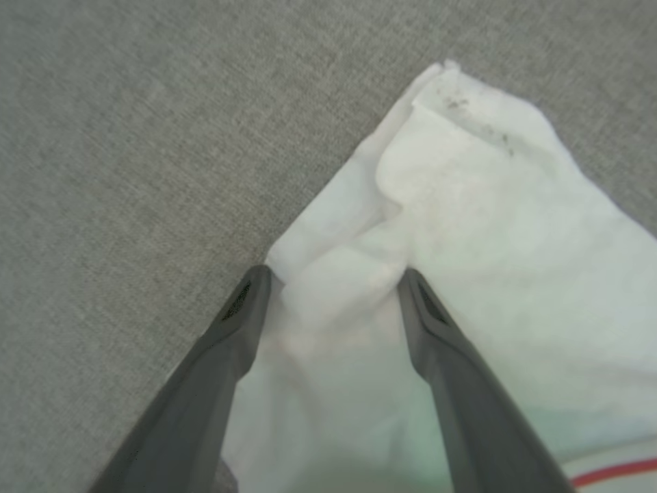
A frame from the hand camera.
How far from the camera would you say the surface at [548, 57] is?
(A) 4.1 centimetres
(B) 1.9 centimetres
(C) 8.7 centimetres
C
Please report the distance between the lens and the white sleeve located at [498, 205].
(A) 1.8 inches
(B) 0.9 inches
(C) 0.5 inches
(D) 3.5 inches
D
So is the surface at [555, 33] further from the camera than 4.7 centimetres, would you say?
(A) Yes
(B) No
A
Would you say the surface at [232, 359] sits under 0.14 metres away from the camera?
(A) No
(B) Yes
B
